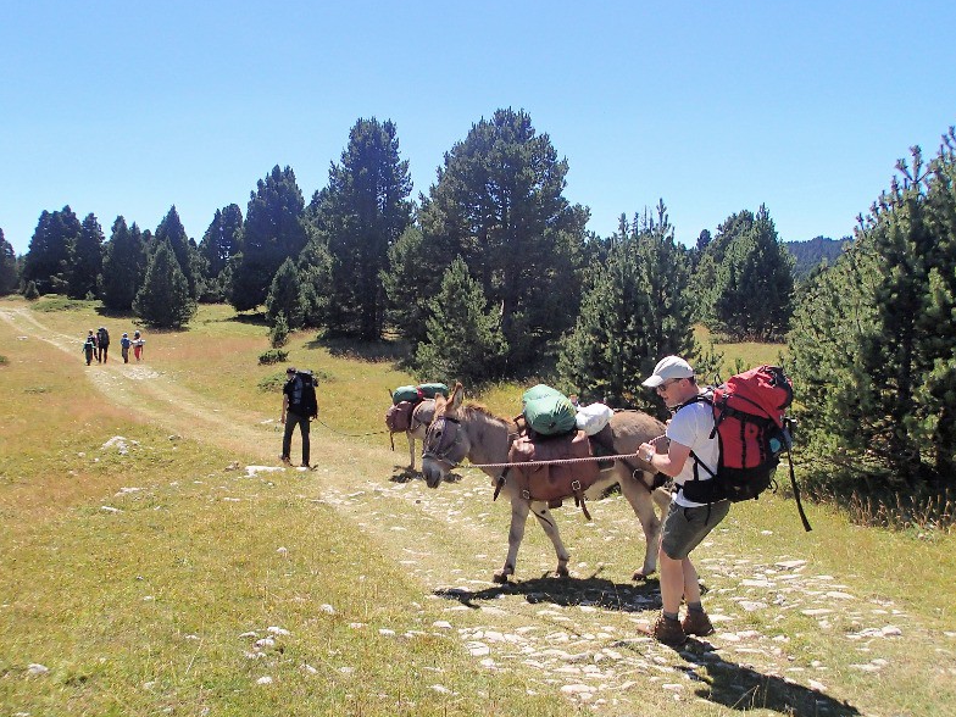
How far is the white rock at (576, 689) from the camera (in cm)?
578.1
